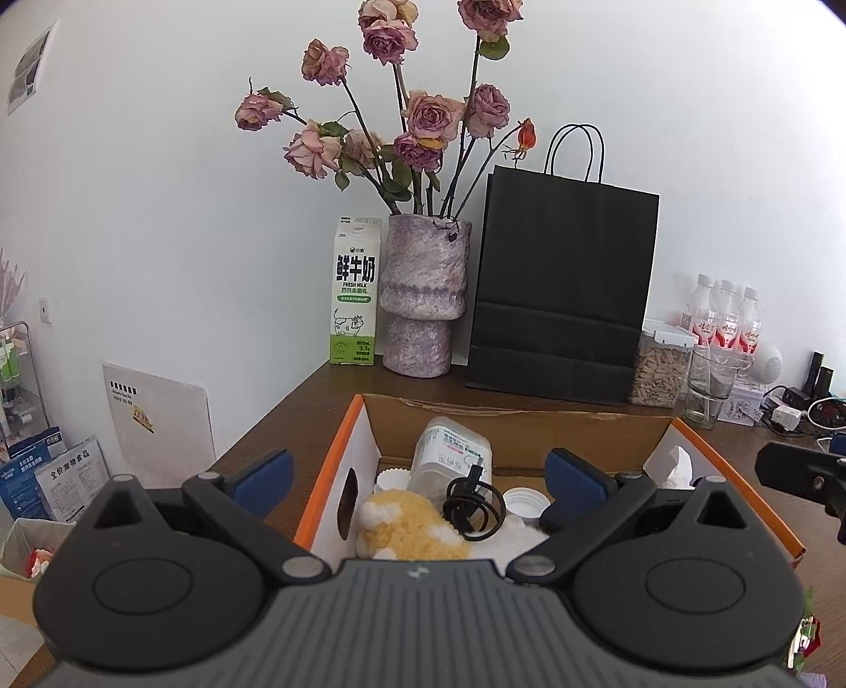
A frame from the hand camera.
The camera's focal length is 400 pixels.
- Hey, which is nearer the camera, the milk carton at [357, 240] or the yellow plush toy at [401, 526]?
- Pretty sure it's the yellow plush toy.
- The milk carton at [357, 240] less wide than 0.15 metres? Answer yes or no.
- yes
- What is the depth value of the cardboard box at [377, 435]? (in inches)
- The depth is 14.6 inches.
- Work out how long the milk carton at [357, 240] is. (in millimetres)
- It's 237 millimetres long.
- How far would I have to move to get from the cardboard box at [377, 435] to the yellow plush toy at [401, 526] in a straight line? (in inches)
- My estimate is 6.1 inches.
